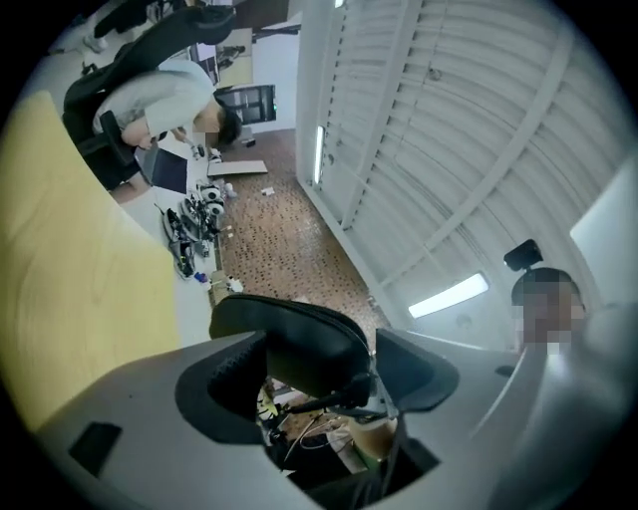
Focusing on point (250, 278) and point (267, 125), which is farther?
point (267, 125)

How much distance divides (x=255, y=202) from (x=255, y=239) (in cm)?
119.7

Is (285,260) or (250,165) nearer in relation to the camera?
(285,260)

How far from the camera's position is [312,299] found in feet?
8.136

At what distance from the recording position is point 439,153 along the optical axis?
1.194 metres

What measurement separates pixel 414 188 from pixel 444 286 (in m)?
1.370

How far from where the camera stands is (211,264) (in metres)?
2.354

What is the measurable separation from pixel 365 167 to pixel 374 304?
91.47 inches

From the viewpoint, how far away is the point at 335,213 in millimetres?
3599

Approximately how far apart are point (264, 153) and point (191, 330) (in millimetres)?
5940

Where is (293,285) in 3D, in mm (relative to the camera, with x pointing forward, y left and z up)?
(2574, 499, -501)

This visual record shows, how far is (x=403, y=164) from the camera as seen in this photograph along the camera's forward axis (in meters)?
1.665

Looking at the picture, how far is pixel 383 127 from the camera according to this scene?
1.594 meters

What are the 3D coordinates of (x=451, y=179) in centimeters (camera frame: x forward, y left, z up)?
(120.8, -137.5, 82.5)

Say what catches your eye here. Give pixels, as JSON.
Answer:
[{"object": "case", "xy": [294, 339]}]

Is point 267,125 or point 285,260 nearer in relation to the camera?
point 285,260

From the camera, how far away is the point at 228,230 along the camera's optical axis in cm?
301.3

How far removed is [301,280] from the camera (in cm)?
263.5
